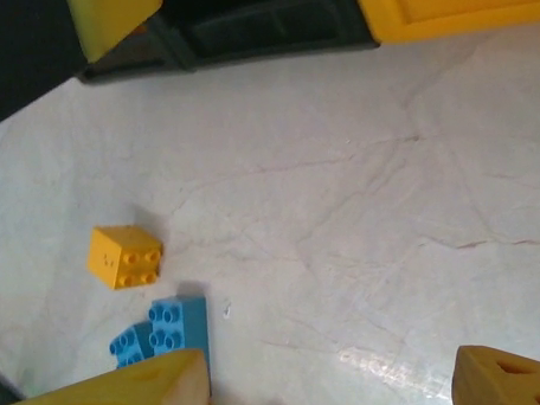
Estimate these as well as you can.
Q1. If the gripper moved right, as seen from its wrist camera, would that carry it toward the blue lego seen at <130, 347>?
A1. No

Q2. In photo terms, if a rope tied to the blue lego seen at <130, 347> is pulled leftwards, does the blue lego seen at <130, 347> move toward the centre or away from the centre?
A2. Away from the centre

